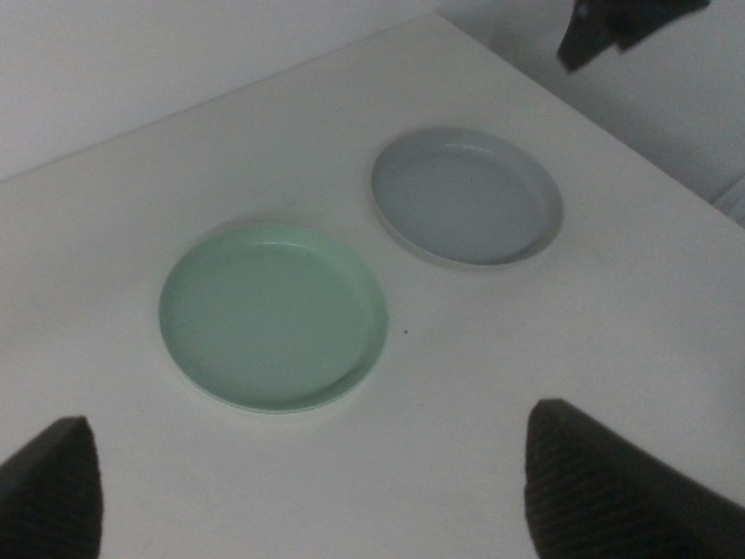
**Question:** If I'm looking through this camera, how far away is the mint green bowl?
**Answer:** 61.8 centimeters

**Question:** the mint green bowl how wide
**Answer:** 19.1 centimeters

